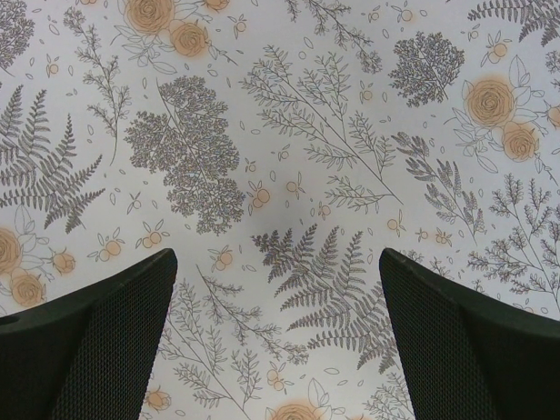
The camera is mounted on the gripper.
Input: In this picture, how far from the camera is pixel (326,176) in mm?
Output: Around 292 mm.
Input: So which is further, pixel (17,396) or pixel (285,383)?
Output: Pixel (285,383).
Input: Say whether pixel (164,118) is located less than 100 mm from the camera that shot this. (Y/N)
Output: N.
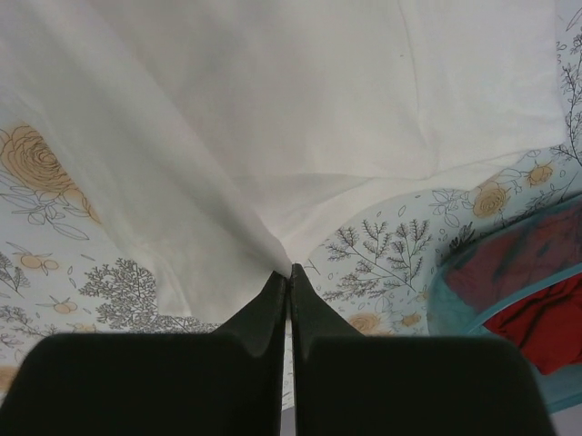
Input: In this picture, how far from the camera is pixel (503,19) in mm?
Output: Around 185 mm.
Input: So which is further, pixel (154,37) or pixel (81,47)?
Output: Pixel (154,37).
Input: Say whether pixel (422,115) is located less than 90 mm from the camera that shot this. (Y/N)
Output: N.
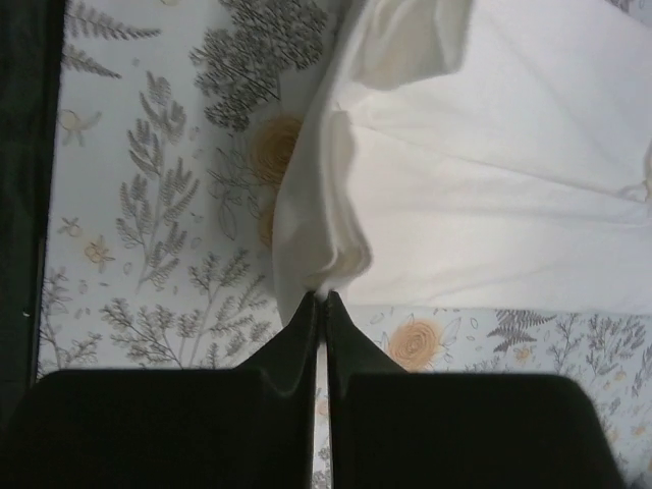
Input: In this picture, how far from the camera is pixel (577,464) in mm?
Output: Around 29 mm.
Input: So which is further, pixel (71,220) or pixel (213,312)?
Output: Pixel (213,312).
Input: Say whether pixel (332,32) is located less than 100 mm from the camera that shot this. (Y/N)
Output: N.
